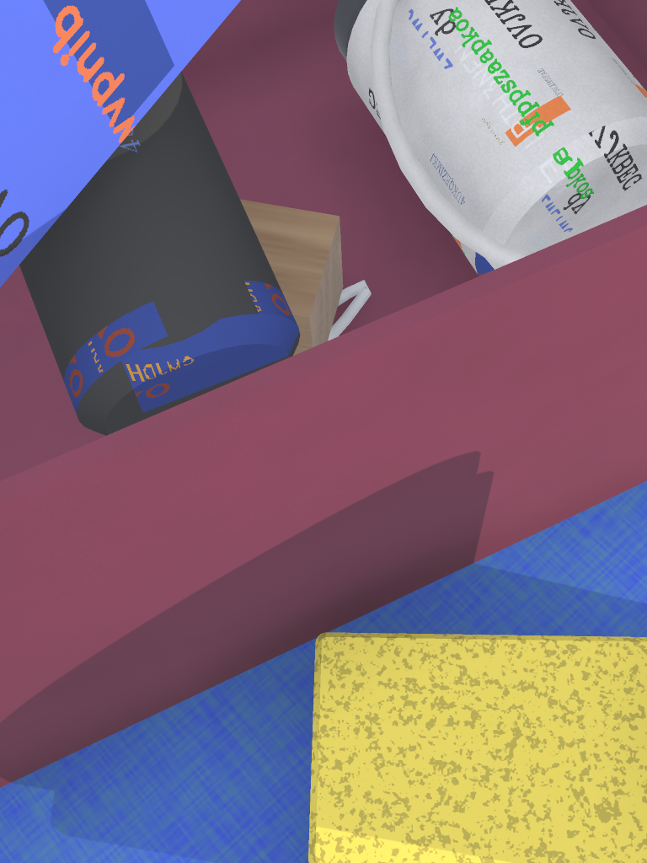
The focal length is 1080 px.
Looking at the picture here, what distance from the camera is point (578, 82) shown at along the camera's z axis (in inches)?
13.65

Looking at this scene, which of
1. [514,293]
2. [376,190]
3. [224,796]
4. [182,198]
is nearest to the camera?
[514,293]

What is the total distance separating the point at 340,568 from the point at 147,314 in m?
0.091

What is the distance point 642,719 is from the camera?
0.308 meters

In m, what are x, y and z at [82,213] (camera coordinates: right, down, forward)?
(-0.066, -0.060, 0.297)

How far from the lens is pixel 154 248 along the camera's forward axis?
0.292 m

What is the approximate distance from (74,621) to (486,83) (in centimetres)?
21.9

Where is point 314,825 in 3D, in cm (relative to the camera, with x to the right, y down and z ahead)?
(-0.2, 10.9, 29.9)

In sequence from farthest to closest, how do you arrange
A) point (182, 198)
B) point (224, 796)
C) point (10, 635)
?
point (224, 796)
point (182, 198)
point (10, 635)

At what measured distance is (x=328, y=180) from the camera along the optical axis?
442mm

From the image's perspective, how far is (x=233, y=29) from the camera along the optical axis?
1.533 ft

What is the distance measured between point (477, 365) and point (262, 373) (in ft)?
0.183

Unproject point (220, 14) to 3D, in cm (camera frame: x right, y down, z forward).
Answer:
(-2.8, -11.4, 29.6)

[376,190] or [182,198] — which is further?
[376,190]

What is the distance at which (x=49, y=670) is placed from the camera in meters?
0.277

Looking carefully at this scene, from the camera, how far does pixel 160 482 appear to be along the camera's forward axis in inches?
8.63

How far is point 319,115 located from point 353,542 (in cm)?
23.0

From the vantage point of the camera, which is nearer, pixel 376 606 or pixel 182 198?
pixel 182 198

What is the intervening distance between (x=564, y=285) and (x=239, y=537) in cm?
9.7

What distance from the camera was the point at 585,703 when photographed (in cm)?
31.0

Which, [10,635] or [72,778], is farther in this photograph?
[72,778]

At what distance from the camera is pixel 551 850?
0.961 ft

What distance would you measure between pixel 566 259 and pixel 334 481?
0.077 meters
